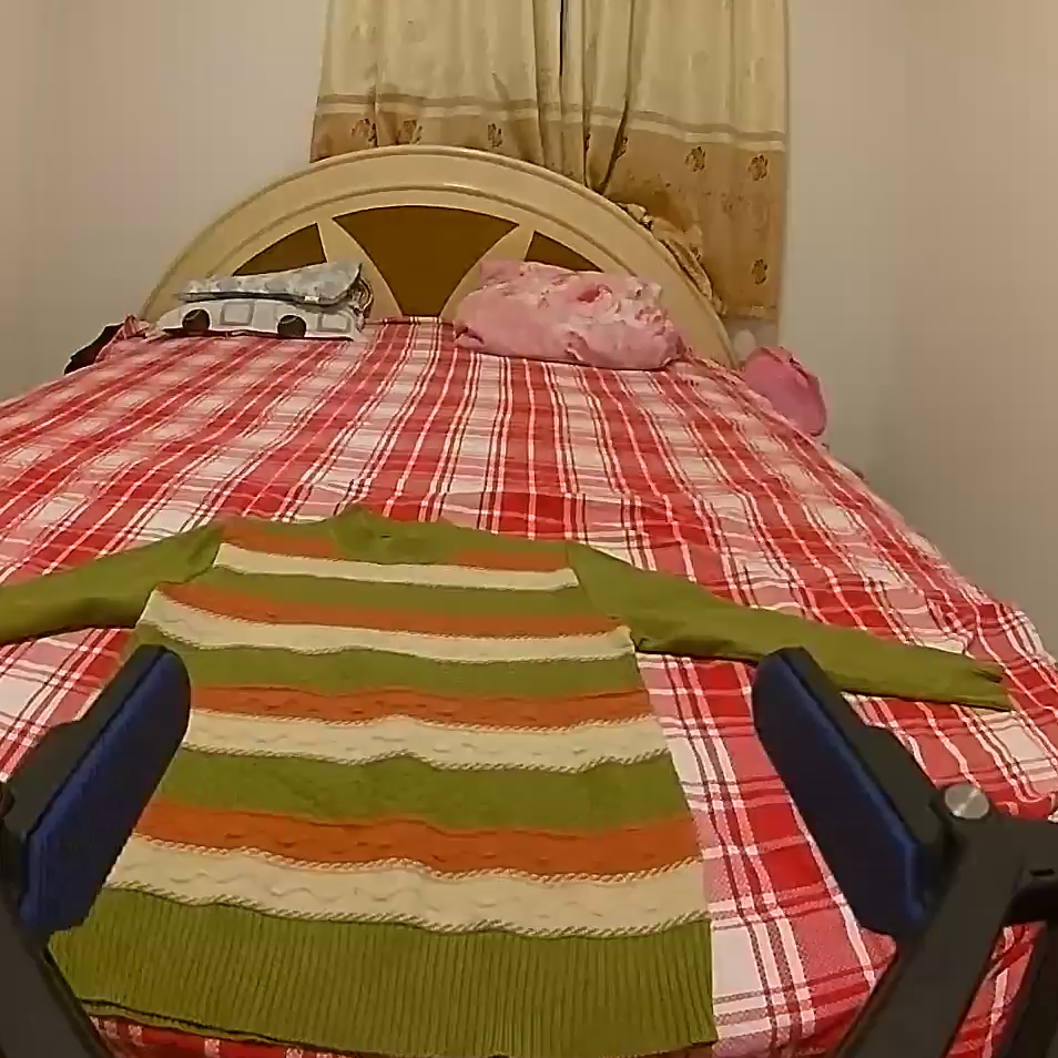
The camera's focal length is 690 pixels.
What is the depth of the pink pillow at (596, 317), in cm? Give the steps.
Actual size ≈ 56.4 cm
Edges: (462, 302), (676, 327)
Size in the image = √((676 − 462)² + (327 − 302)²) = 215 px
Distance = focal length × actual size / size in the image = 690 × 56.4 / 215 = 181.0 cm
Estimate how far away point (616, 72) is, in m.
1.819
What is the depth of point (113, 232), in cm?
208.5
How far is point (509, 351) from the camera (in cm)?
165.8
